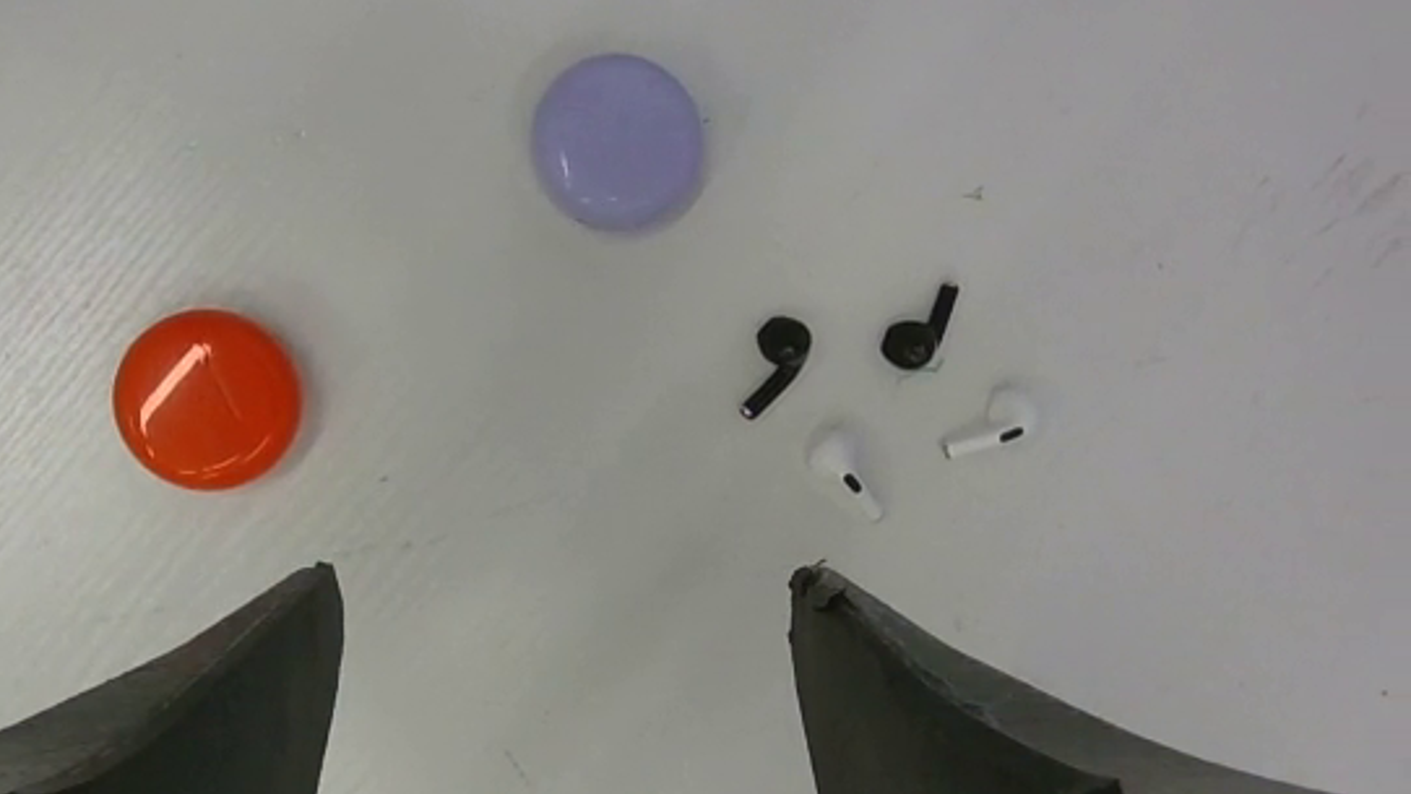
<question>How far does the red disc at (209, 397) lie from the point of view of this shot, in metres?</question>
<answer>0.270 metres or so.</answer>
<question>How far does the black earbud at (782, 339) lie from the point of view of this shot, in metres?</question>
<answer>0.308 metres or so.</answer>
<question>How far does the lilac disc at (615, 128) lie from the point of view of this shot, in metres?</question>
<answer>0.283 metres or so.</answer>
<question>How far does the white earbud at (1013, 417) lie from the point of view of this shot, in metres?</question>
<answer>0.323 metres or so.</answer>
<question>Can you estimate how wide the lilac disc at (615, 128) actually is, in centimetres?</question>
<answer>I'd estimate 4.7 centimetres.</answer>
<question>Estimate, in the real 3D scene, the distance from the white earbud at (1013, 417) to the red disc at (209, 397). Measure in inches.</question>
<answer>The distance is about 9.6 inches.</answer>
